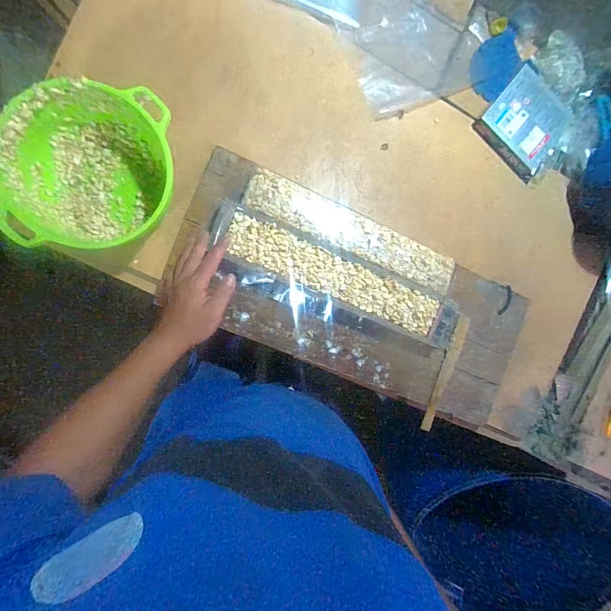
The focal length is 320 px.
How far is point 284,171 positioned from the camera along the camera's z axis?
547 mm

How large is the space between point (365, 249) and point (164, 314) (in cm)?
32.3

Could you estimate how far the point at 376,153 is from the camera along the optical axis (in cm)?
57.4

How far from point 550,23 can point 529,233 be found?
0.359 m

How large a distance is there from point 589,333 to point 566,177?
12.78 inches

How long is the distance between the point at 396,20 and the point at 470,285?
19.23 inches

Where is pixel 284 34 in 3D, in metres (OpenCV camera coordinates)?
(-0.035, -0.449, 0.527)

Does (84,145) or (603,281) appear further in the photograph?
(603,281)

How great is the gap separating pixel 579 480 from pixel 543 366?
0.299m

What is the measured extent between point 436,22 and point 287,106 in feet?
1.052

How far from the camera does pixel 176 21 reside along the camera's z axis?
1.658 ft

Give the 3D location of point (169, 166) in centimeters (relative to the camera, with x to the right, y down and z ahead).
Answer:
(-18.5, -18.9, 43.1)

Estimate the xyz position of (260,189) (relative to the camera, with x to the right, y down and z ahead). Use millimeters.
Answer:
(-70, -182, 497)

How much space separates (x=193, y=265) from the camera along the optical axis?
44.8 centimetres

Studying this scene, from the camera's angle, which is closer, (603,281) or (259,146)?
(259,146)

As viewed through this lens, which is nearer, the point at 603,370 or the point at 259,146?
the point at 259,146

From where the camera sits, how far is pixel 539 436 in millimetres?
664

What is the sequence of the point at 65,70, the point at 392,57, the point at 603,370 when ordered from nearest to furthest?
the point at 65,70 → the point at 392,57 → the point at 603,370

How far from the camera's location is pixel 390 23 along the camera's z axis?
0.562m

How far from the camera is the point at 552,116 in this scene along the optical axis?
1.960 ft

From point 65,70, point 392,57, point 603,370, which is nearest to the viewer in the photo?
point 65,70

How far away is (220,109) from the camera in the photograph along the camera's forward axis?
52.2 centimetres

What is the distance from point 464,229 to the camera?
624 mm
